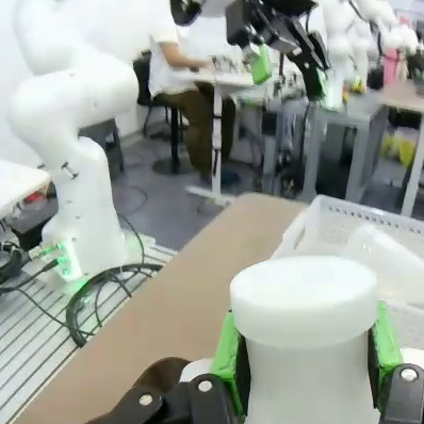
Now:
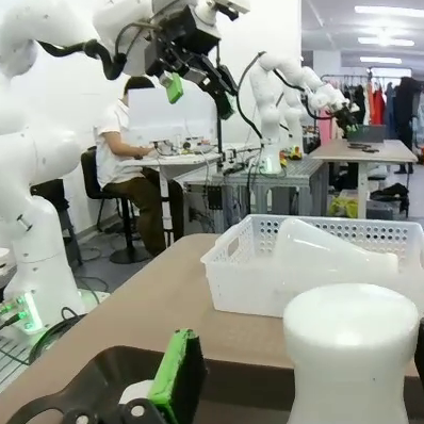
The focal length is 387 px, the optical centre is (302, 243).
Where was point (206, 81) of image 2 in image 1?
[296, 51]
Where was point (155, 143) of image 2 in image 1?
[213, 57]
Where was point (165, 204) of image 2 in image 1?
[217, 121]
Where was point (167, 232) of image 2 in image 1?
[215, 151]
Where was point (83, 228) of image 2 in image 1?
[128, 131]
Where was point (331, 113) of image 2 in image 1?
[402, 54]
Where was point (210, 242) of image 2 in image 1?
[271, 210]
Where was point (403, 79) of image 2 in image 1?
out of view
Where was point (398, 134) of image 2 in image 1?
out of view
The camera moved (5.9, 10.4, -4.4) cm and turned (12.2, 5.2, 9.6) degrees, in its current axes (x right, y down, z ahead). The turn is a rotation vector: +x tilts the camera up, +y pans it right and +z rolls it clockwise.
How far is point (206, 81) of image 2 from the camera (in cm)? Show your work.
Match in image 1: (296, 51)
Lens distortion: too large to triangulate
Depth ≈ 50.6 cm
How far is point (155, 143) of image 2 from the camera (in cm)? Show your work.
Match in image 1: (213, 57)
Lens distortion: too large to triangulate
Depth ≈ 234.8 cm
